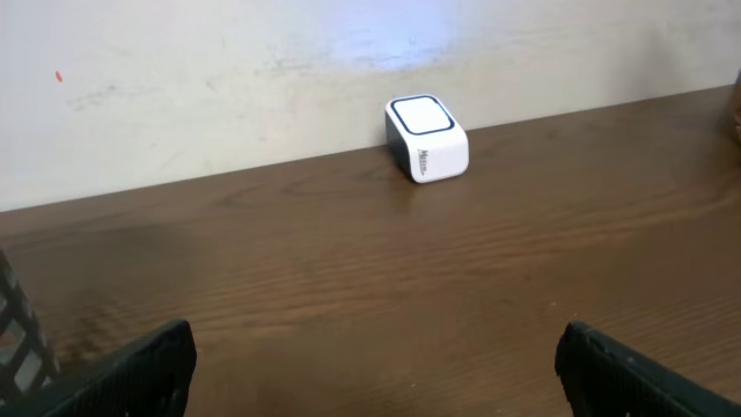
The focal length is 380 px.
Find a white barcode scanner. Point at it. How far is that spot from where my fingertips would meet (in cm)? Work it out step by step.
Where the fingertips would meet: pixel (369, 342), depth ≈ 9.5 cm
White barcode scanner: pixel (425, 134), depth ≈ 49.9 cm
Ahead = object depth - fingertip depth = 49.9 - 9.5 = 40.4 cm
Right of the fingertips ≈ 7.0 cm
Down from the fingertips ≈ -13.2 cm
Total distance = √(ahead² + right² + down²) = √(40.4² + 7.0² + (-13.2)²) = 43.1 cm
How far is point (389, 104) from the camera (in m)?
0.542
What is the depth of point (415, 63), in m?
0.594
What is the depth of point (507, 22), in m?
0.608
